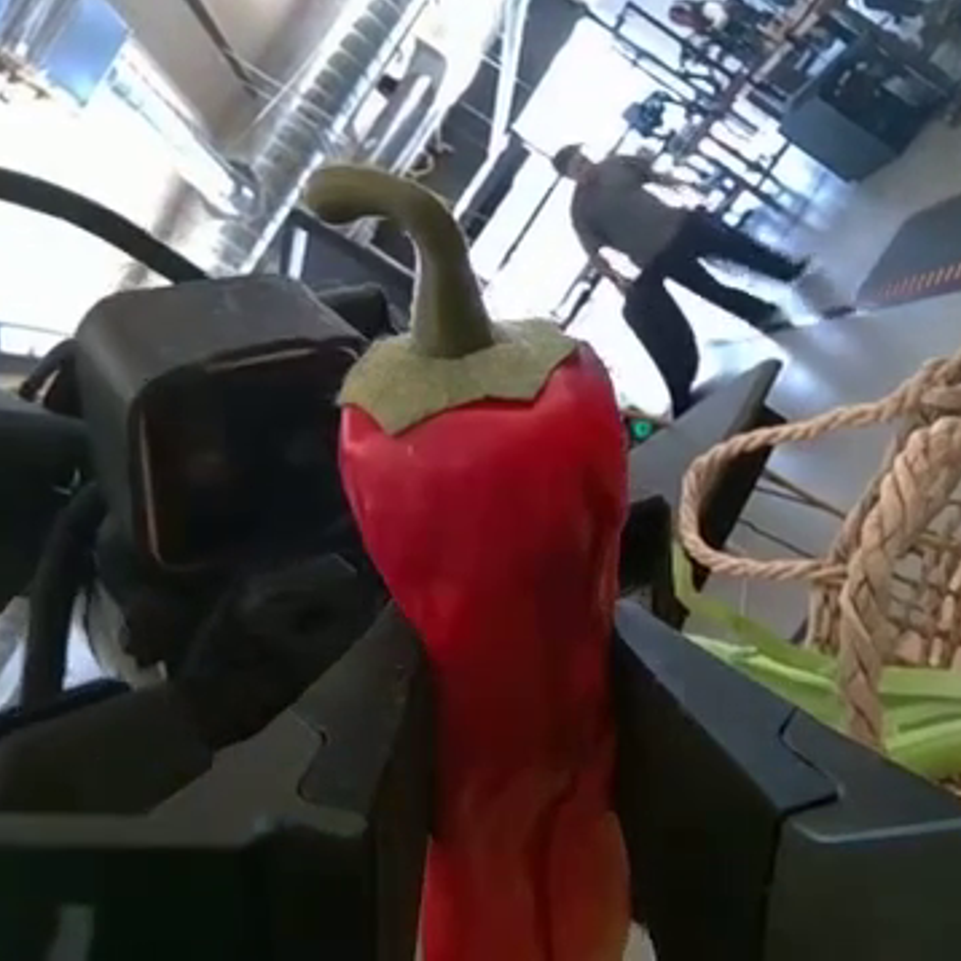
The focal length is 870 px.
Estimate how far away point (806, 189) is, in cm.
475.3
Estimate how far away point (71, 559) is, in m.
0.203
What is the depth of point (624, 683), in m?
0.091
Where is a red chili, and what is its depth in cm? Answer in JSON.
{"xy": [481, 420], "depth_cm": 8.6}
